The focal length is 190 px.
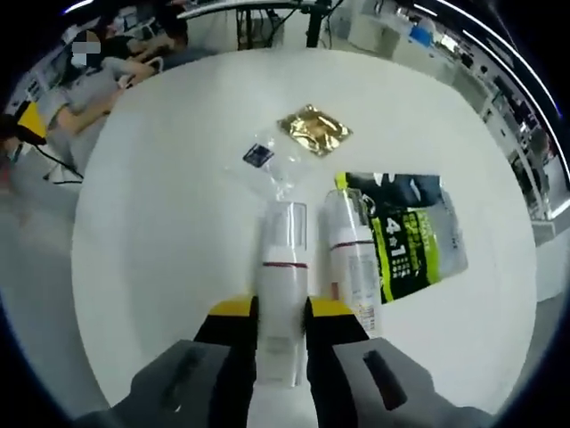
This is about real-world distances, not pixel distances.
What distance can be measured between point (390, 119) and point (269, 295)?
265 millimetres

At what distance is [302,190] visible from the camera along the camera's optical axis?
6.20 inches

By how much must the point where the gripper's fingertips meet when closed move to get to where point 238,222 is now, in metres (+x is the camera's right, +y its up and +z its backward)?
(-0.045, 0.050, -0.017)

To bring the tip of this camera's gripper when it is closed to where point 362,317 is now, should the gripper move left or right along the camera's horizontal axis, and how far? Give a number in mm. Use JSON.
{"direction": "right", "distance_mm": 39}

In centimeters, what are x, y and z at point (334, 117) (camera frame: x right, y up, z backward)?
(6.3, 11.7, -19.8)

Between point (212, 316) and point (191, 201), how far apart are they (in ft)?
0.336

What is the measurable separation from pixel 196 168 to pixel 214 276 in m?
0.100

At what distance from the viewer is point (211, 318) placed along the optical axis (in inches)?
3.03

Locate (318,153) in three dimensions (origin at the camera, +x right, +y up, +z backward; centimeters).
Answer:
(3.5, 5.9, -17.3)

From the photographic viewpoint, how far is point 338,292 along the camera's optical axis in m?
0.102

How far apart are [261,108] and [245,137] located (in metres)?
0.054

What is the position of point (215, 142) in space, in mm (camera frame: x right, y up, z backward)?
(-67, 74, -175)

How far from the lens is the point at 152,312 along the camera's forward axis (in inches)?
4.40

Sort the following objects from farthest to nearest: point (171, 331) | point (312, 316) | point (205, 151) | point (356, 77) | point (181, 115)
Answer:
1. point (356, 77)
2. point (181, 115)
3. point (205, 151)
4. point (171, 331)
5. point (312, 316)

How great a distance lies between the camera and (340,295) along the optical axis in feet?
0.334

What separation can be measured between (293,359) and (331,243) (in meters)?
0.077

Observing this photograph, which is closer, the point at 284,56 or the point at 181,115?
the point at 181,115

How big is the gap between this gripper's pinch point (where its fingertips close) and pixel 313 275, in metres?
0.016

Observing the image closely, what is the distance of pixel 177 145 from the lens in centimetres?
17.3

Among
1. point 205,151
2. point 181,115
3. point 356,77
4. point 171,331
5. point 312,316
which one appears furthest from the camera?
point 356,77

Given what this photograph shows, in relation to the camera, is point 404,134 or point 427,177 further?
point 404,134

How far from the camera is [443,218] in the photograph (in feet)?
0.498

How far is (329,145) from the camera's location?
0.581ft

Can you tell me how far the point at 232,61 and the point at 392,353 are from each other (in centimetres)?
42.4

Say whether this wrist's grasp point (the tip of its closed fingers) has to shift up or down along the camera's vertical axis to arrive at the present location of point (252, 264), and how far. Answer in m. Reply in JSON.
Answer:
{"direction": "up", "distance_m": 0.020}

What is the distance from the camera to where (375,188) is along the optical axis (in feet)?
0.527

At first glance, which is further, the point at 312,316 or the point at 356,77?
the point at 356,77
